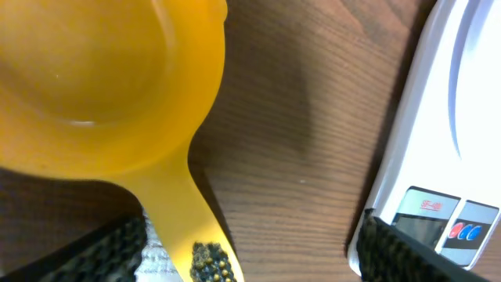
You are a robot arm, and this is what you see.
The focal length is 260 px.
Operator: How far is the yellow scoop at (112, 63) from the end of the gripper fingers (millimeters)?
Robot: 76
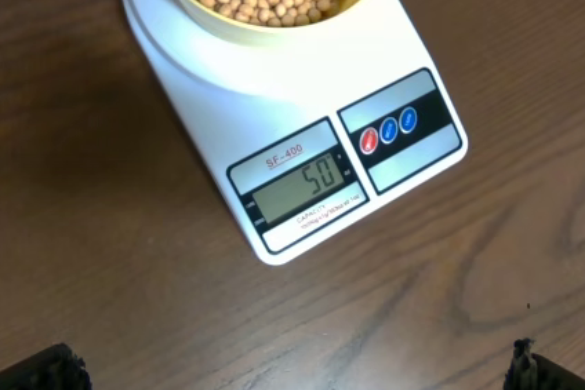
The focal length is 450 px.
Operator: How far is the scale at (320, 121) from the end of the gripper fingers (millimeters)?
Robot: 183
